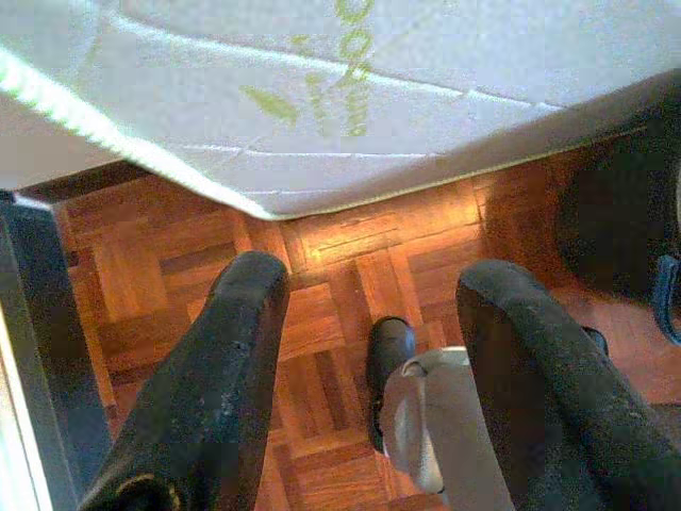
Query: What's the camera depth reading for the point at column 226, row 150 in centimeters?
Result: 25.8 cm.
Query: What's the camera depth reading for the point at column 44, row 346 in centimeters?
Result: 59.9 cm.
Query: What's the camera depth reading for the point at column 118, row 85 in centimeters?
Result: 15.8 cm.
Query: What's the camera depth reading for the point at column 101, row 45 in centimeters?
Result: 13.3 cm.
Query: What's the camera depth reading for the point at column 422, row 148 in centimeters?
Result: 38.9 cm.
